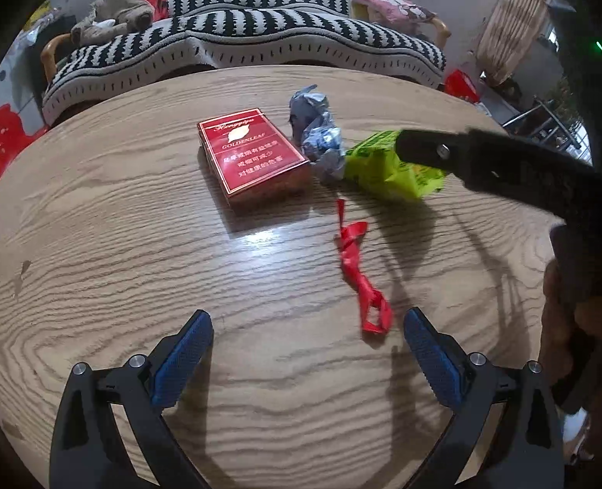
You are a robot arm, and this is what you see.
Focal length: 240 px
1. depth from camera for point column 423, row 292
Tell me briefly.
From where the picture was taken, point column 423, row 292 is about 14.3 centimeters away.
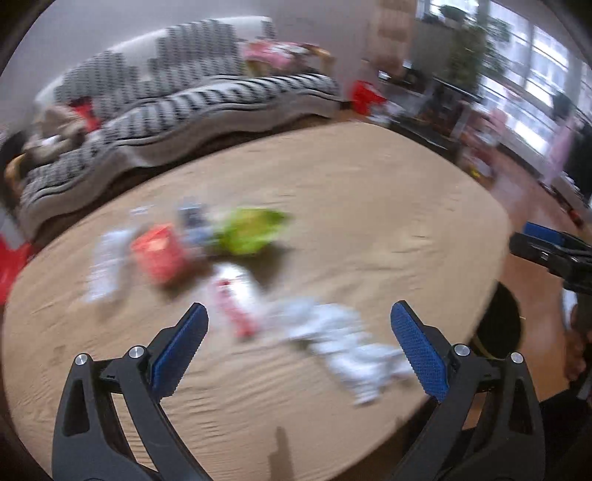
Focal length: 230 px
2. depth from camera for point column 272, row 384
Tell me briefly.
From where the picture was taken, point column 272, row 384 is about 17.7 centimeters away.
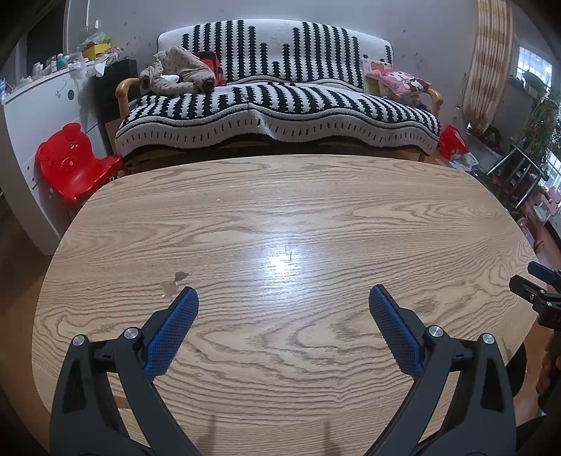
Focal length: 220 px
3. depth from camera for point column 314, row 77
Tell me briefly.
From where the picture was taken, point column 314, row 77 is about 106.7 centimeters away.
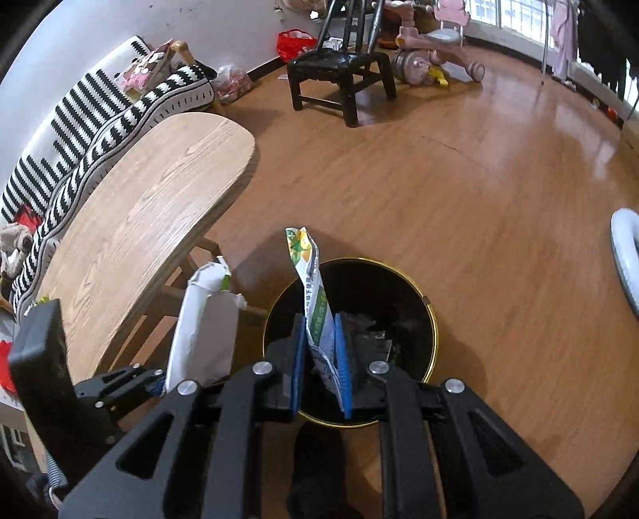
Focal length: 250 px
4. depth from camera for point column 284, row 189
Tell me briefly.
From where the picture was taken, point column 284, row 189 is about 84.8 centimeters away.
